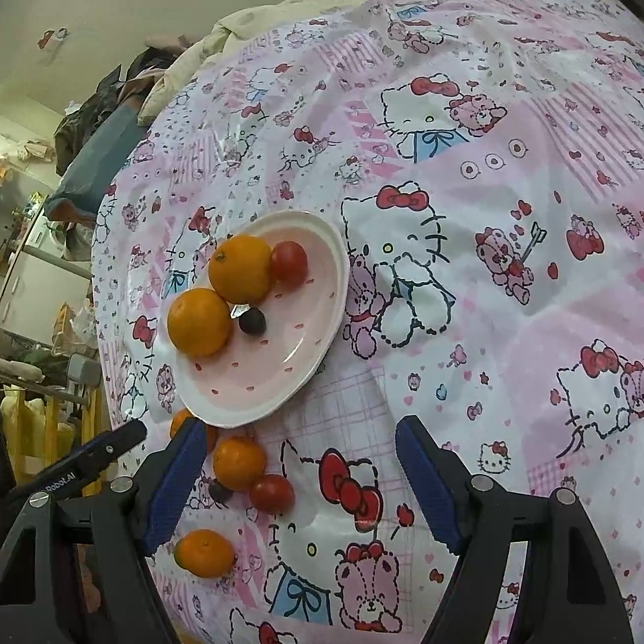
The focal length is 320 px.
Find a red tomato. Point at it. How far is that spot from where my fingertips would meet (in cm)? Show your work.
Where the fingertips would meet: pixel (304, 426), depth ≈ 12.9 cm
Red tomato: pixel (289, 261), depth ≈ 25.3 cm
Ahead = object depth − fingertip depth = 25.3 − 12.9 = 12.4 cm
Right of the fingertips ≈ -1.1 cm
Down from the fingertips ≈ -10.1 cm
Total distance = √(ahead² + right² + down²) = √(12.4² + (-1.1)² + (-10.1)²) = 16.0 cm
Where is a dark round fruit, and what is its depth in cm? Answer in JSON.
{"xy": [252, 321], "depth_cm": 26.5}
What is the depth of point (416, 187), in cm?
20.8
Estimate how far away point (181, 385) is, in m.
0.275
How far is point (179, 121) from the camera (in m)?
0.497
